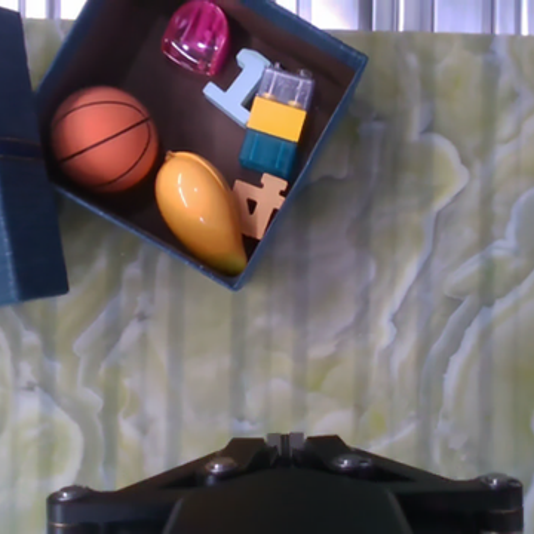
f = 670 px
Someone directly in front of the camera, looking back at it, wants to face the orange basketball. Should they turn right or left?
right

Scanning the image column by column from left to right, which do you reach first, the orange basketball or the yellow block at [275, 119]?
the orange basketball

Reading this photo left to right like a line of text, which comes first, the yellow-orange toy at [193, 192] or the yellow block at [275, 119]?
the yellow-orange toy

